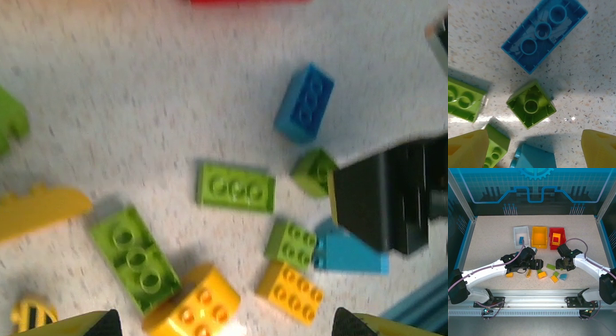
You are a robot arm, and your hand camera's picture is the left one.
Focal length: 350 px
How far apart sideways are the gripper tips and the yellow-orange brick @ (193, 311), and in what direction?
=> 2.2 centimetres to the left
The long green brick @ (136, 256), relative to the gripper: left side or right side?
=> Left
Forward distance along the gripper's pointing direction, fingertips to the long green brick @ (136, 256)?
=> 11.2 centimetres
